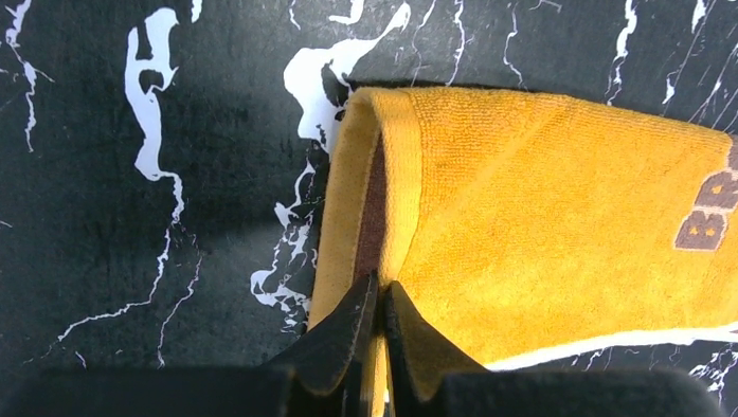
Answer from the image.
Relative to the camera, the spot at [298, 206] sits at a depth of 7 inches.
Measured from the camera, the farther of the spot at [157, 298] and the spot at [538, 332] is the spot at [538, 332].
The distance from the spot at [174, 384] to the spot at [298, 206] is 5 inches.
